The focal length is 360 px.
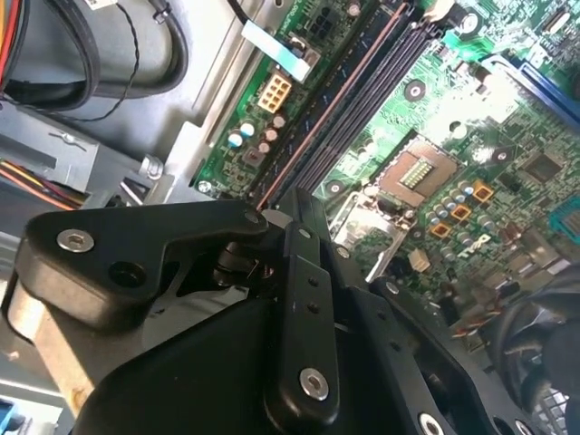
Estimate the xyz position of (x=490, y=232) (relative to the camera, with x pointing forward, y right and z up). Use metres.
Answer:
(0.261, 0.148, -0.011)

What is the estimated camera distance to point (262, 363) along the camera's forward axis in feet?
0.227

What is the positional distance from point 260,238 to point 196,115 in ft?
0.458

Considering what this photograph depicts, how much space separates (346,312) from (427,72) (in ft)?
0.512

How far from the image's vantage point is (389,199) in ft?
0.796

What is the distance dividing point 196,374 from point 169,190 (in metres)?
0.181

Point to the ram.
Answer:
[337, 111]

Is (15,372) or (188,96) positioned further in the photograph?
(188,96)

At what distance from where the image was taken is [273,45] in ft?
0.553

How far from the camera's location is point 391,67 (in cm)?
18.5

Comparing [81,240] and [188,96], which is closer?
[81,240]

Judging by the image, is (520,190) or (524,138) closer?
(524,138)

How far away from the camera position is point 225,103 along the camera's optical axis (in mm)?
212

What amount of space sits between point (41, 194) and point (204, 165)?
10.0 cm

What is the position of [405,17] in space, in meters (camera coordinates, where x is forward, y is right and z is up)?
(0.172, 0.056, 0.096)

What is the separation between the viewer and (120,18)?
187 mm

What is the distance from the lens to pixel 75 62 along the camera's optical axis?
0.197 meters

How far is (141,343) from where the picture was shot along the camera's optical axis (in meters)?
0.068
